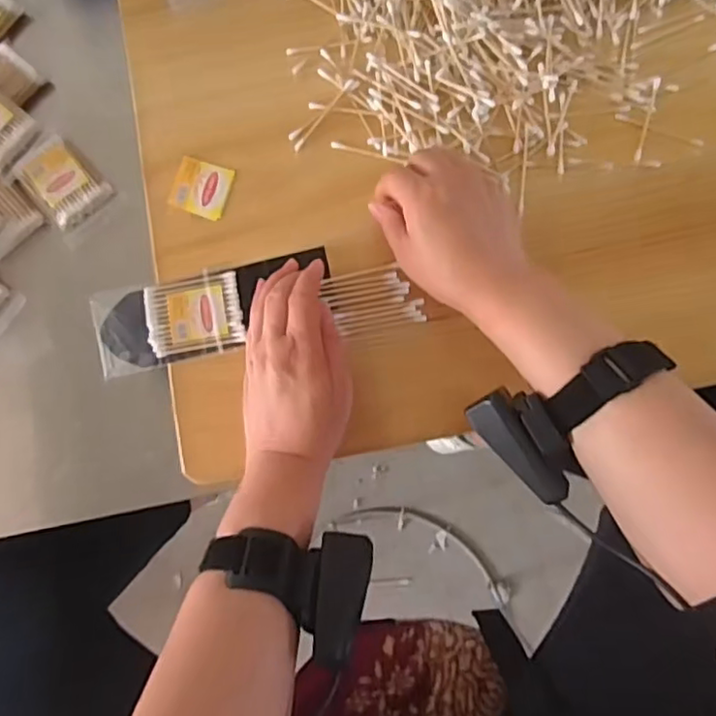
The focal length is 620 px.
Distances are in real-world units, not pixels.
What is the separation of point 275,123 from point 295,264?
0.120 metres

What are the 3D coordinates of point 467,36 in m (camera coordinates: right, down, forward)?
(0.087, -0.259, 0.474)

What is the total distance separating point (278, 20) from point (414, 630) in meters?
0.520

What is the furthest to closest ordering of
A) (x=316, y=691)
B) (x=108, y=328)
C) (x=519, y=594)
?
(x=519, y=594) > (x=316, y=691) > (x=108, y=328)

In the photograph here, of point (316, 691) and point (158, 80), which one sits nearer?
point (158, 80)

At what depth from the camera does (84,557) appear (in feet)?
1.924

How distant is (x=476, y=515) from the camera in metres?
0.969

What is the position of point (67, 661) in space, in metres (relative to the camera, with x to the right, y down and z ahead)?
(-0.254, 0.258, 0.565)

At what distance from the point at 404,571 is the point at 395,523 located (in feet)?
0.215

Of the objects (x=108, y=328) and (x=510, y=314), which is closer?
(x=510, y=314)

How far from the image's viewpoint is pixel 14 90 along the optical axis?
0.503m

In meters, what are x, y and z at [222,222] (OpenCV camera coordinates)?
(-0.109, -0.109, 0.478)

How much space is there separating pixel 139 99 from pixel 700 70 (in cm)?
46.3

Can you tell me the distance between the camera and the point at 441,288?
16.15 inches

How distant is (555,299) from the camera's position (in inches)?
15.61

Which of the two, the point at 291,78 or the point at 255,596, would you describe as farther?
the point at 291,78

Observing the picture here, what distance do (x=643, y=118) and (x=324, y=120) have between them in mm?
257

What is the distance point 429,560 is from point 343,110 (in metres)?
0.693

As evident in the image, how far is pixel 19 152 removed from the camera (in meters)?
0.509

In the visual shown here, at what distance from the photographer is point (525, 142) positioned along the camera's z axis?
0.486 meters

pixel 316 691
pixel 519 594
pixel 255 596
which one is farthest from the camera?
pixel 519 594

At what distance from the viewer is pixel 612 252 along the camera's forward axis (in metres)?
0.506

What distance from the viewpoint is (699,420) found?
338 millimetres
